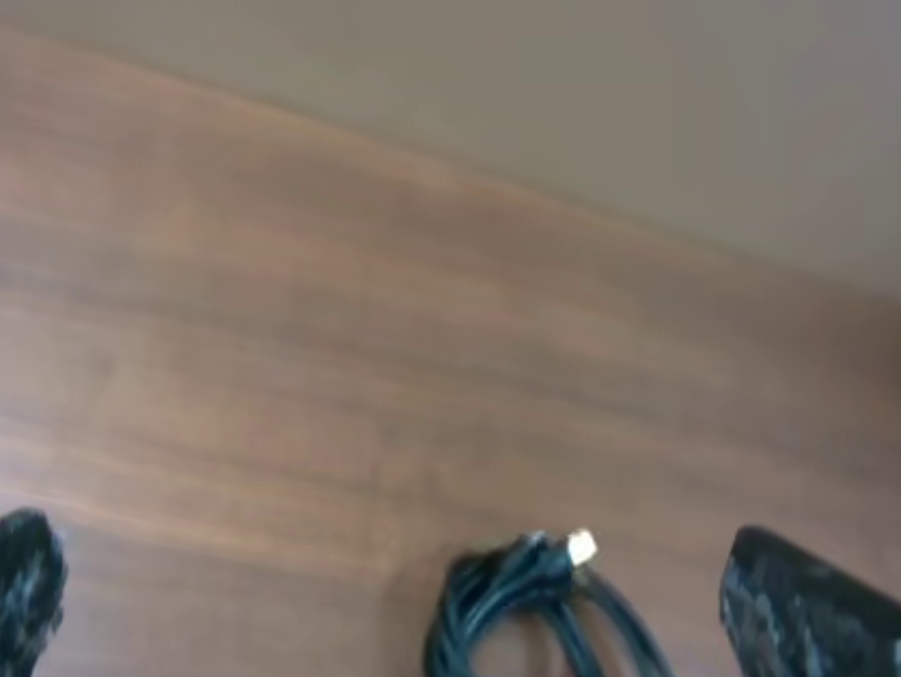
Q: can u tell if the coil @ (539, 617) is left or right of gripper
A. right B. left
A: A.
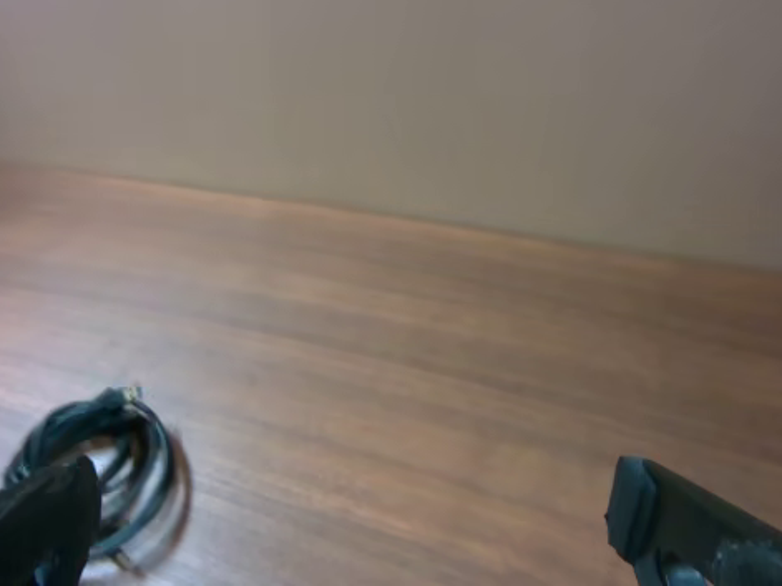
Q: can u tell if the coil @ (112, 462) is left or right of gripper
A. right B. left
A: B.
